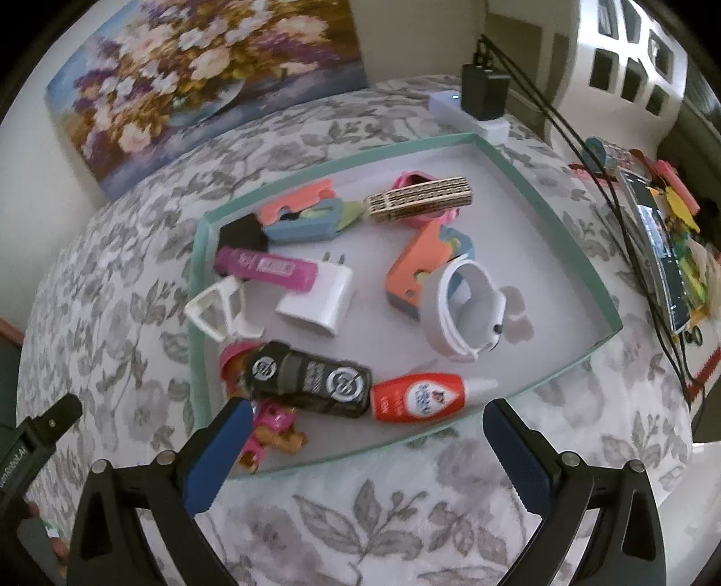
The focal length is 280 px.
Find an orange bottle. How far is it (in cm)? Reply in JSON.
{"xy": [419, 399], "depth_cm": 14.3}
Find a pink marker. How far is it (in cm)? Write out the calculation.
Location: (266, 266)
Endpoints: (263, 282), (269, 253)
Span in pixels = sqrt((269 - 263)^2 + (282 - 253)^2) = 30 px
Actual span: about 1.9 cm
Distance = focal length * actual span / span in pixels = 280 * 1.9 / 30 = 17.7 cm
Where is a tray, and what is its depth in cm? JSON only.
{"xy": [542, 331], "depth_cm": 16.5}
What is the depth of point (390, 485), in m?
0.144
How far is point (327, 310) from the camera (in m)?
0.164
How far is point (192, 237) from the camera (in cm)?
25.7
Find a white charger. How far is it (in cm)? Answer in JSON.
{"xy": [322, 300], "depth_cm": 16.6}
